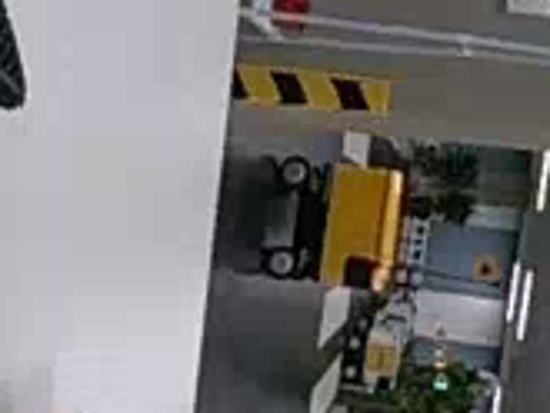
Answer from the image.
the spot at (235, 141) distance to camera = 11.6 ft
distance from camera to the spot at (458, 51) = 6.7 ft
distance camera to the spot at (468, 311) = 43.5 ft
est. distance the spot at (198, 274) to the spot at (118, 148) = 0.7 ft
the spot at (198, 274) observed depth = 2.2 ft
the spot at (515, 191) distance from viewpoint = 43.8 ft
estimated depth of the spot at (11, 291) = 1.2 ft
